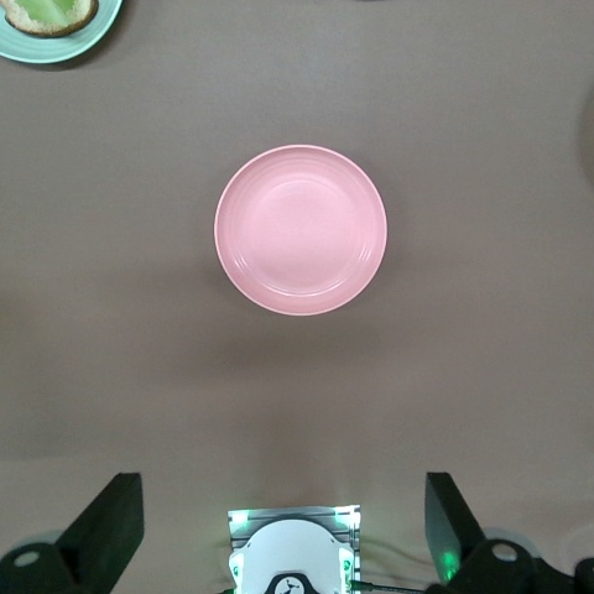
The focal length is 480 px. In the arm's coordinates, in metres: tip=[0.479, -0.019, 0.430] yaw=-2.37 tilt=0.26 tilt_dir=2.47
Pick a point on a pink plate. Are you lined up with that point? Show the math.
Pink plate: at (300, 215)
Going straight down, the gripper lands at: (292, 230)
Error right in the image ~ 0.009 m
Error up in the image ~ 0.016 m
Image right, in the arm's axes = (cos(yaw), sin(yaw)) = (cos(-2.37), sin(-2.37)) = (-0.717, -0.697)
Image up, in the arm's axes = (-sin(yaw), cos(yaw)) = (0.697, -0.717)
Move = error right * image right + error up * image up = 0.009 * (-0.717, -0.697) + 0.016 * (0.697, -0.717) = (0.005, -0.018) m
New position = tip + move = (0.479, -0.019) + (0.005, -0.018) = (0.484, -0.037) m
Length of the move = sqrt(0.005**2 + (-0.018)**2) = 0.019 m
Lined up (within 0.02 m)? 0.019 < 0.02, so yes
